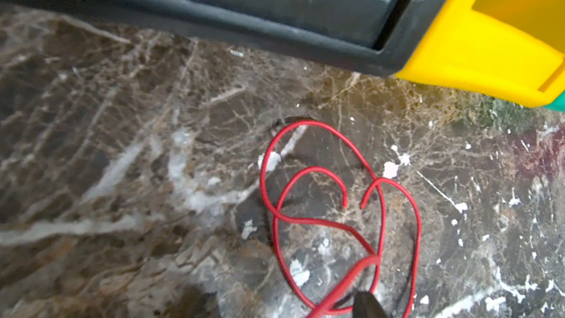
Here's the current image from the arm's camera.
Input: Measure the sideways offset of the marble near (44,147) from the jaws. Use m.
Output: 0.062 m left
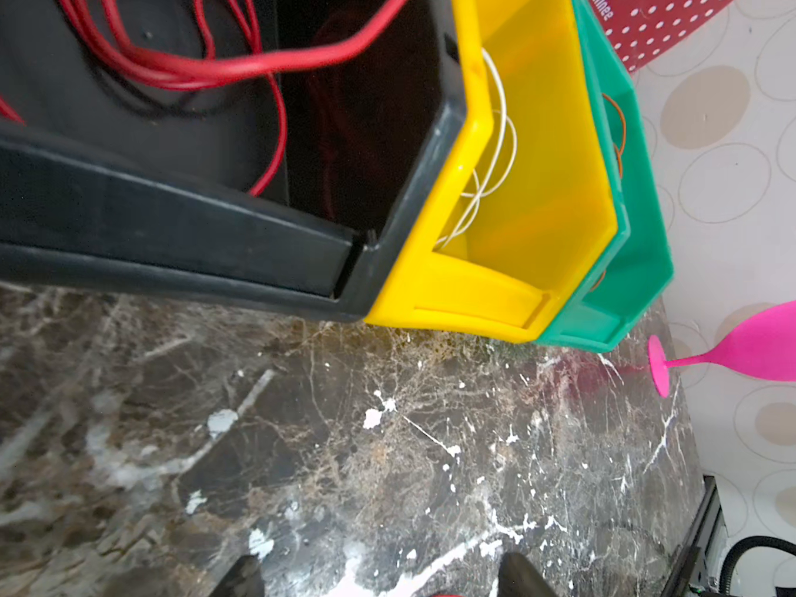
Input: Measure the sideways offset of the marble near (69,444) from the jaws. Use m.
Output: 0.078 m left
